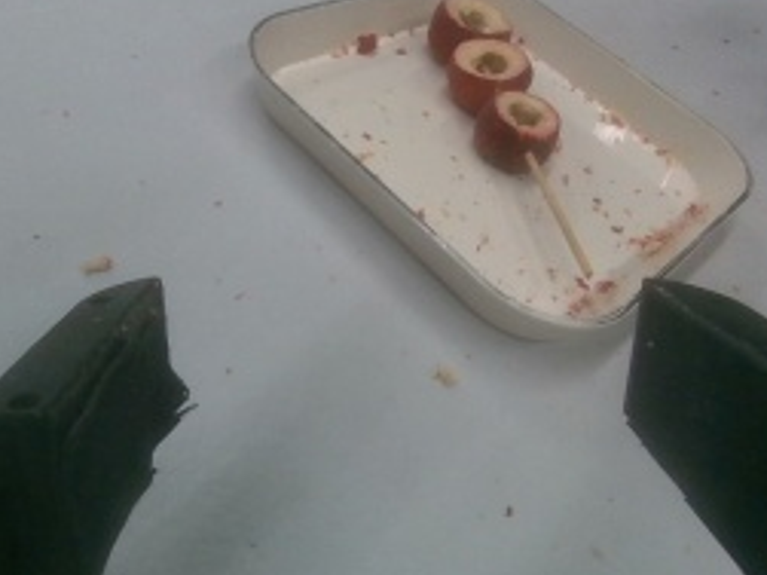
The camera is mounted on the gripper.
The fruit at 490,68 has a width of 29 mm.
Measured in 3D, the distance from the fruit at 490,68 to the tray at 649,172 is 74 mm.
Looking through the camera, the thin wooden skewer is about 219 mm away.
